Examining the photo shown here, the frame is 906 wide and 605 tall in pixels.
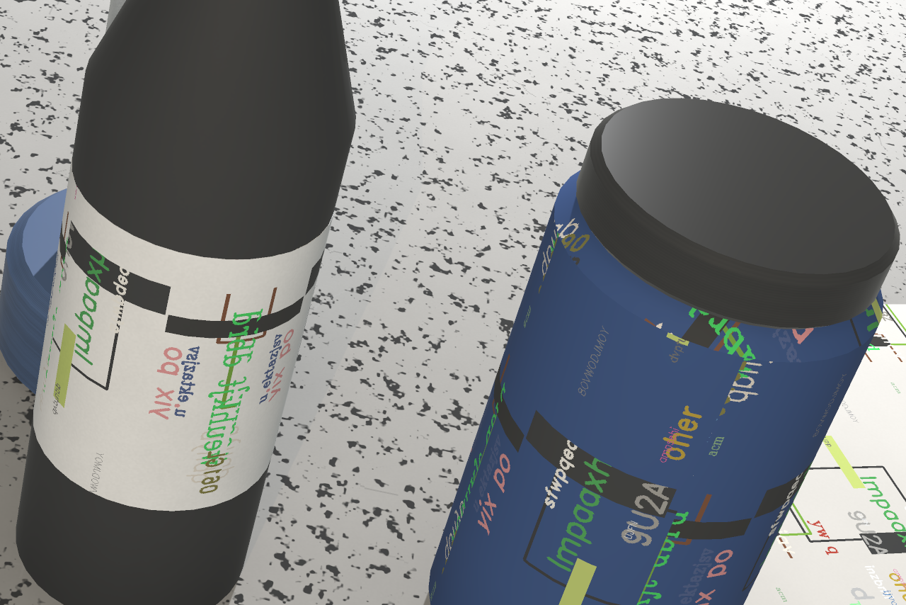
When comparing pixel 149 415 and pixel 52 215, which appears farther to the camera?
pixel 52 215

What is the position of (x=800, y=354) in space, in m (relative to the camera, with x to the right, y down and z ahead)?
(0.075, 0.011, 0.395)

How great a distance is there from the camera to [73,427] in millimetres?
427

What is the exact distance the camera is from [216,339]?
40.6 centimetres

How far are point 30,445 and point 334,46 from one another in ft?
0.444

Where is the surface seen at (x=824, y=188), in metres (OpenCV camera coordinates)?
(0.085, -0.026, 0.418)

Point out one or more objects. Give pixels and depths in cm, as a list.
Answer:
- jar (669, 364): 39.5 cm

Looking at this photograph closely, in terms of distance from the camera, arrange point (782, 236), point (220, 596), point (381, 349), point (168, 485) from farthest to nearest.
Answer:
point (381, 349), point (220, 596), point (168, 485), point (782, 236)

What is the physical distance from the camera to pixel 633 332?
396mm

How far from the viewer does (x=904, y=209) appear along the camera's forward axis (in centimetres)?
73.3

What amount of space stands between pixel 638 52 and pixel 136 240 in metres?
0.432

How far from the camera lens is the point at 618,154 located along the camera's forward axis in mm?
407

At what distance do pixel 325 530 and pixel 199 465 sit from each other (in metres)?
0.081

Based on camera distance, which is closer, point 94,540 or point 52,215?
point 94,540

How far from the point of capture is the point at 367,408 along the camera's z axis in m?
0.549

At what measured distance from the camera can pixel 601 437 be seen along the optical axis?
41.1cm

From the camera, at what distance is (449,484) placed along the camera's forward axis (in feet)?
1.740
